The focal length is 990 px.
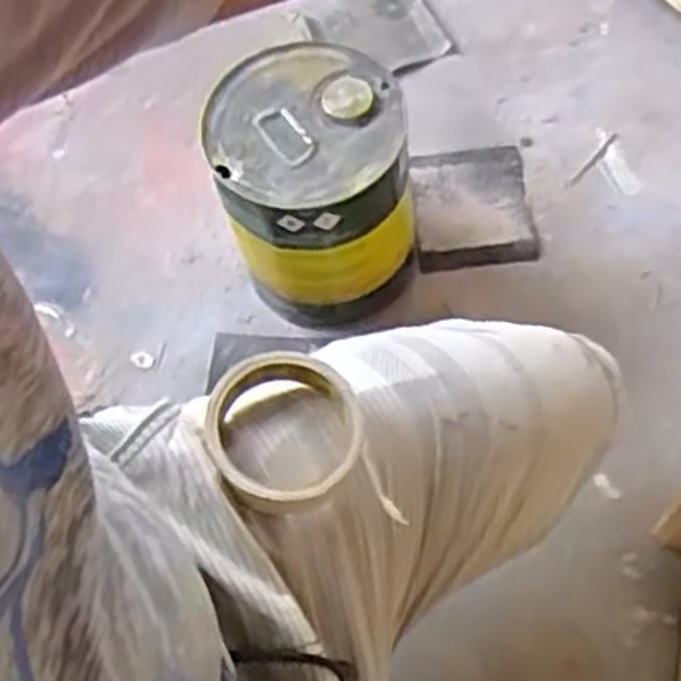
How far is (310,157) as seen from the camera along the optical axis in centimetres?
78.8

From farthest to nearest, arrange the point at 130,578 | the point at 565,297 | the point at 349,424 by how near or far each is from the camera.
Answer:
the point at 565,297, the point at 349,424, the point at 130,578

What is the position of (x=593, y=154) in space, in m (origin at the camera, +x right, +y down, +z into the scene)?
(0.253, -0.186, 0.987)

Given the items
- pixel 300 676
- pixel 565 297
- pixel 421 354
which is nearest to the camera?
pixel 300 676

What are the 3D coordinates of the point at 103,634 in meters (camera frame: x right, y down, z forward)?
(-0.088, 0.110, 0.373)

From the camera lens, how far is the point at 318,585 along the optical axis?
56.7 centimetres

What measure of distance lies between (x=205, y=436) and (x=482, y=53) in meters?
0.639

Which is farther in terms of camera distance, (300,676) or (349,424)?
(349,424)

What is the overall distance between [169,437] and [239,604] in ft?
0.319

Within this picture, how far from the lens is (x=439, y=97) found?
104.1 cm

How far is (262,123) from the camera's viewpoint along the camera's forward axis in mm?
800

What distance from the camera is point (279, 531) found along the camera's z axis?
0.559m

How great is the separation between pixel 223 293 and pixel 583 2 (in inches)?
20.29

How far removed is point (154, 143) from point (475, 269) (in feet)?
1.206

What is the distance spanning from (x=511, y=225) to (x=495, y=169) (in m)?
0.081

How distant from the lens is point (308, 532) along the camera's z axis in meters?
0.566

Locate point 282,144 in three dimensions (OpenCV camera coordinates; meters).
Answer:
(-0.045, -0.154, 0.795)

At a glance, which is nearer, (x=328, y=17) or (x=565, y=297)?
(x=565, y=297)

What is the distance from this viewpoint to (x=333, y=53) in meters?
0.826

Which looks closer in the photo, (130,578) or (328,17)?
(130,578)

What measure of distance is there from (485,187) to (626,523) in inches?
14.35

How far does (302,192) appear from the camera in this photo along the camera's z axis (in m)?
0.769

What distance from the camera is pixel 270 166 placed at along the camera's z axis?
0.787m
